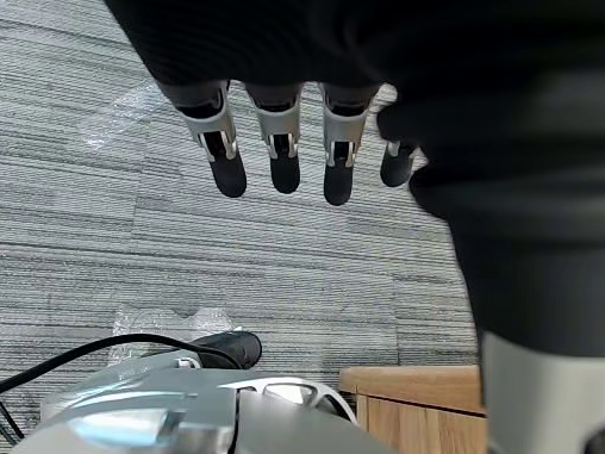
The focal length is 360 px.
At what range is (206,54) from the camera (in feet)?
0.270

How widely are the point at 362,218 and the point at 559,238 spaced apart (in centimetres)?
70.8

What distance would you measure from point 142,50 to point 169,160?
62.6cm

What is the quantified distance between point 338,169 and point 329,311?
0.515m

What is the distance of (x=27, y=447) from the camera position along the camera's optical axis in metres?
0.105

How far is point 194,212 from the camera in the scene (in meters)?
0.651

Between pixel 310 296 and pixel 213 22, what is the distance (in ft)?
2.002

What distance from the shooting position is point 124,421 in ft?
0.328

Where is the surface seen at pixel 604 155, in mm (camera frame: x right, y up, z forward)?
(38, 9, 47)

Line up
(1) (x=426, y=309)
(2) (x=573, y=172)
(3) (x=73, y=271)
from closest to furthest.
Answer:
(2) (x=573, y=172), (3) (x=73, y=271), (1) (x=426, y=309)

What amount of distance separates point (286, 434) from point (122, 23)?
108mm

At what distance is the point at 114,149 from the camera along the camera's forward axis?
647mm

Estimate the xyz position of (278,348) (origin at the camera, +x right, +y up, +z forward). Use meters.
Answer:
(-0.042, -0.210, 0.610)

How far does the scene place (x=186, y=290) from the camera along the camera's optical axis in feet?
1.977

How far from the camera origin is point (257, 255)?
0.657 meters

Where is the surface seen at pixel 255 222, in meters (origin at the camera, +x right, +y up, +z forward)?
(-0.089, 0.009, 0.678)

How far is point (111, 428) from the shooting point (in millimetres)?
99

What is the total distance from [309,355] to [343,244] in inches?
8.81

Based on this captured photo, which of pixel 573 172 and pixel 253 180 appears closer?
pixel 573 172

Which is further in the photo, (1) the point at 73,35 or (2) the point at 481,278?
(1) the point at 73,35

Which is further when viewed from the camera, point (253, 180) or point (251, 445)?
point (253, 180)

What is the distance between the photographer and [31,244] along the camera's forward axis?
56.5 centimetres

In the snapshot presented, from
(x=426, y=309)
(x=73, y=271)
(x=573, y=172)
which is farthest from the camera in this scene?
(x=426, y=309)
